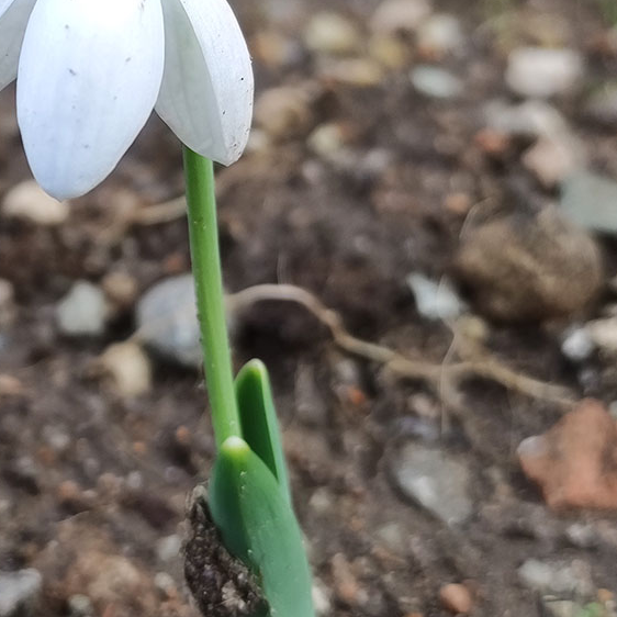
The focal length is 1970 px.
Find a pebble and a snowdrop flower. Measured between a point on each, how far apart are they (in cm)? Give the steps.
Pebble: pixel (530, 267), depth ≈ 21.5 cm
Snowdrop flower: pixel (97, 36), depth ≈ 14.6 cm
Difference in the image plane ≈ 5.4 cm
Depth difference = 21.5 - 14.6 = 6.9 cm
Distance = √(difference in the image plane² + depth difference²) = √(5.4² + 6.9²) = 8.8 cm
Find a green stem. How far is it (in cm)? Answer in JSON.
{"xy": [211, 295], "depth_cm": 16.3}
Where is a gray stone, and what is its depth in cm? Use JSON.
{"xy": [612, 206], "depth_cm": 22.7}
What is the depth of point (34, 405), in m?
0.209
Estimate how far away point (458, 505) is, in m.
0.197
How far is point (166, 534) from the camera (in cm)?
19.4
